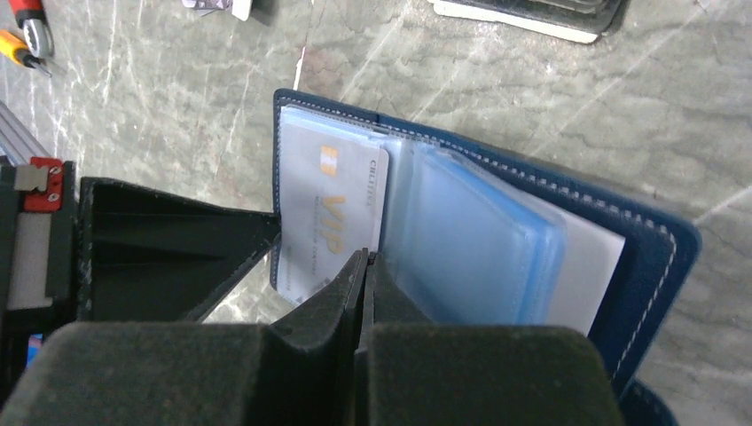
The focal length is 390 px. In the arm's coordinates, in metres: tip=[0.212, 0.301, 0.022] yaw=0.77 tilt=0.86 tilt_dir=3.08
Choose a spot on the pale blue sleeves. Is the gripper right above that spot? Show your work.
Pale blue sleeves: at (470, 240)
Going straight down, the gripper lands at: (386, 250)
Gap right in the picture: about 0.043 m
Gap up in the picture: about 0.018 m
Picture right, in the arm's axes = (cos(yaw), sin(yaw)) = (cos(0.77), sin(0.77)) = (0.718, 0.696)
Picture up, in the arm's axes = (-sin(yaw), cos(yaw)) = (-0.696, 0.718)
Move = gap right * picture right + gap up * picture up = 0.043 * (0.718, 0.696) + 0.018 * (-0.696, 0.718) = (0.018, 0.043) m
Target = tip + move = (0.212, 0.301) + (0.018, 0.043) = (0.230, 0.344) m
Distance to move = sqrt(0.018^2 + 0.043^2) = 0.047 m
Lined up (within 0.02 m)? 0.047 >= 0.02, so no
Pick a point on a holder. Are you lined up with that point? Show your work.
Holder: at (657, 267)
Going straight down, the gripper lands at: (386, 250)
Gap right in the picture: about 0.090 m
Gap up in the picture: about 0.019 m (measured in the arm's xy plane; from this camera angle, the point appears below the landing spot)
Picture right, in the arm's axes = (cos(yaw), sin(yaw)) = (cos(0.77), sin(0.77)) = (0.718, 0.696)
Picture up, in the arm's axes = (-sin(yaw), cos(yaw)) = (-0.696, 0.718)
Move = gap right * picture right + gap up * picture up = 0.090 * (0.718, 0.696) + 0.019 * (-0.696, 0.718) = (0.051, 0.076) m
Target = tip + move = (0.212, 0.301) + (0.051, 0.076) = (0.263, 0.377) m
Distance to move = sqrt(0.051^2 + 0.076^2) = 0.092 m
Lined up (within 0.02 m)? 0.092 >= 0.02, so no
